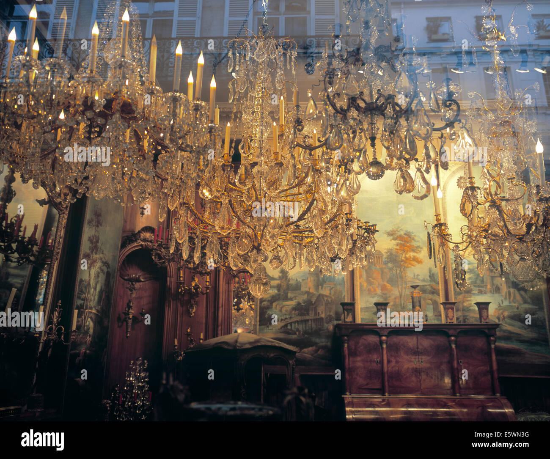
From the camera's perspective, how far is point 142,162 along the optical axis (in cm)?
302

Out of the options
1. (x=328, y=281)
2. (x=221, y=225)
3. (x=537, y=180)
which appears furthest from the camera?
(x=328, y=281)

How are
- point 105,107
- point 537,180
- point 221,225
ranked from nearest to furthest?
point 105,107 < point 221,225 < point 537,180

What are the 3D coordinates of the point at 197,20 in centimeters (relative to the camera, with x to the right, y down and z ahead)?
(-93, -253, 525)

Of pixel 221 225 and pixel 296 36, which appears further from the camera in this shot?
pixel 296 36

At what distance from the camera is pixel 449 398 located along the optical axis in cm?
493

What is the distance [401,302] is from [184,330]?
2.72 metres

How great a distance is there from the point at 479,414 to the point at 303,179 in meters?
3.54

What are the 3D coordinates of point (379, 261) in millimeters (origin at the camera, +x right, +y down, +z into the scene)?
(1347, 415, 5598)

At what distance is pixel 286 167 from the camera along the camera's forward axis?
3309mm

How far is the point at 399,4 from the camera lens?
5.03m

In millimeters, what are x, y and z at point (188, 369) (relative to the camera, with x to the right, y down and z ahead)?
(-1023, 1659, 5148)

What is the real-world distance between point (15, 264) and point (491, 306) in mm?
5290

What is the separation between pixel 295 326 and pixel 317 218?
2.38 metres

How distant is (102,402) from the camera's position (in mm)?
4621

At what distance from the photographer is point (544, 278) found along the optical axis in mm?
5324

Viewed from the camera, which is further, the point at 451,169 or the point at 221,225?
the point at 451,169

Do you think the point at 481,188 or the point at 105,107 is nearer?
the point at 105,107

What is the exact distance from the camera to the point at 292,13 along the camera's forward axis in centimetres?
517

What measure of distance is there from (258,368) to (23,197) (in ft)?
10.1

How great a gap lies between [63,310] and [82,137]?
213 centimetres

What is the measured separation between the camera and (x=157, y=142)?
10.1 feet
